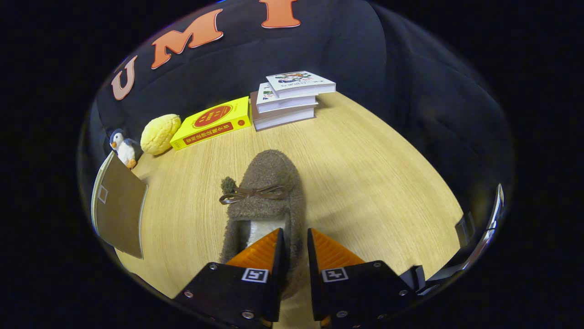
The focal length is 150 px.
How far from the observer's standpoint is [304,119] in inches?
14.70

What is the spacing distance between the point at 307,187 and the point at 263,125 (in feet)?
0.733

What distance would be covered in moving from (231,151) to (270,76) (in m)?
0.369

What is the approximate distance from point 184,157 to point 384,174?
0.477 m

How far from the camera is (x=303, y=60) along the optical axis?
0.471 m

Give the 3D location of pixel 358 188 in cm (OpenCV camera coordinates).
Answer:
(9.8, 3.2, 22.2)

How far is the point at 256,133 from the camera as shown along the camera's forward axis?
13.98 inches

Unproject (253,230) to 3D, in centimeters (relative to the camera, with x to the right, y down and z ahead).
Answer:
(-4.6, 7.3, 14.2)

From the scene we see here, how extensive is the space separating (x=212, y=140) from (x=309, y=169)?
0.288 m

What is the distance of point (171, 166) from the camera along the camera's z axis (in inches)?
12.17

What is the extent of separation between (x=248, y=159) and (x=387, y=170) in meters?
0.271

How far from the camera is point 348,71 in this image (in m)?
0.535

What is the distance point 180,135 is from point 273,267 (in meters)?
0.466

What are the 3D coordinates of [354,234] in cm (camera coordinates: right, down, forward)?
(7.7, 9.8, 17.3)

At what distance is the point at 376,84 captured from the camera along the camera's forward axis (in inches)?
23.49

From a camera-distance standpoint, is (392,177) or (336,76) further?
(336,76)

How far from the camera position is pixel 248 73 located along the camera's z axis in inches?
18.38

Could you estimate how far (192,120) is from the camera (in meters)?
0.399

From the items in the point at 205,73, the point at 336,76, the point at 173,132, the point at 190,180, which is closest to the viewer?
the point at 190,180

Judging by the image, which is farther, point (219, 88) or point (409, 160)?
point (219, 88)

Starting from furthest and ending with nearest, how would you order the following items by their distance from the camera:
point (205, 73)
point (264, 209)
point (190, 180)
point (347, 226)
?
point (205, 73), point (190, 180), point (347, 226), point (264, 209)

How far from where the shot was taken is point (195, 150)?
0.342m

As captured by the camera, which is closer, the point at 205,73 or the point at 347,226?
the point at 347,226
